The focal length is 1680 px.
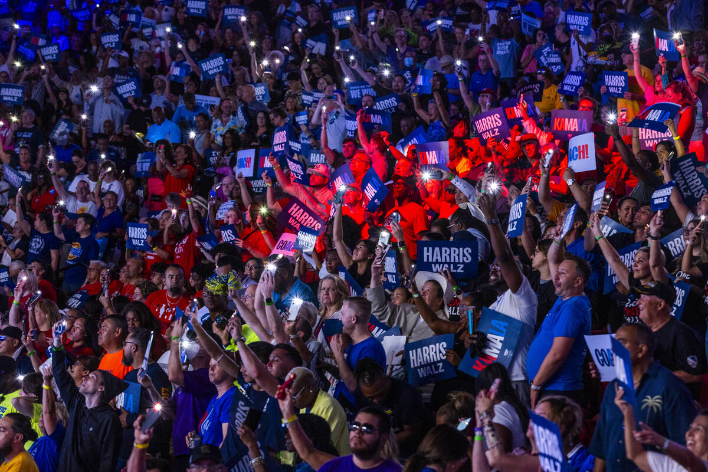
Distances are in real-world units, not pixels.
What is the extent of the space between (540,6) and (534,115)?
6925 millimetres

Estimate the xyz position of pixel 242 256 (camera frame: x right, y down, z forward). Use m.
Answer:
(-1.19, 0.22, 17.95)

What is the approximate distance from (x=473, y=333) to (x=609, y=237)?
2.48 meters

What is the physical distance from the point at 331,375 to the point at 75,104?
18046 mm

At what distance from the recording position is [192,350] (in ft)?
36.8

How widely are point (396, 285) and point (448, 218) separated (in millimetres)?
3322

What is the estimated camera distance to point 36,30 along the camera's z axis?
31.7m

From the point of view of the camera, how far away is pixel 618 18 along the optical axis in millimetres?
22437

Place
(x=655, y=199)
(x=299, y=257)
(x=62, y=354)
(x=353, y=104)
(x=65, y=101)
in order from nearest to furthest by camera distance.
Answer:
(x=62, y=354)
(x=655, y=199)
(x=299, y=257)
(x=353, y=104)
(x=65, y=101)

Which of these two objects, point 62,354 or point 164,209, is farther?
point 164,209

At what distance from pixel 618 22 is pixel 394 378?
42.3 feet

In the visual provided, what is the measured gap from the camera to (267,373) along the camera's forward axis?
9.40m

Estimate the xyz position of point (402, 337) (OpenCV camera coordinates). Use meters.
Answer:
(0.33, 0.69, 11.45)

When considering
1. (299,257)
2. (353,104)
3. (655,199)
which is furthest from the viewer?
(353,104)

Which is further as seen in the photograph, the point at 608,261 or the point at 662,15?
the point at 662,15

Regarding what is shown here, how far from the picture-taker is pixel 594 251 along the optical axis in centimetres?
1275

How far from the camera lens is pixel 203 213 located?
1995 centimetres

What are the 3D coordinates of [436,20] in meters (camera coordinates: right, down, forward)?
(1.26, -3.27, 25.50)

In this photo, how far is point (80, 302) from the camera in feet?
54.6

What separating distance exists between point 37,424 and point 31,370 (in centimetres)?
154

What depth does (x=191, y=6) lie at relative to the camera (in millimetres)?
30203

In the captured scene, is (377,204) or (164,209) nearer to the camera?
(377,204)

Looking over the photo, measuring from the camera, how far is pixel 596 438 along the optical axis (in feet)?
25.2
